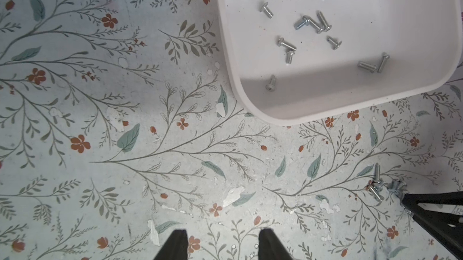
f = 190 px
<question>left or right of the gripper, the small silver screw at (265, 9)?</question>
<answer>right</answer>
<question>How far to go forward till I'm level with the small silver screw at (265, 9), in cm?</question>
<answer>approximately 20.0 cm</answer>
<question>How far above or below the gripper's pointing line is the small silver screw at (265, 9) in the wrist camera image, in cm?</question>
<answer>up: 10.4 cm</answer>
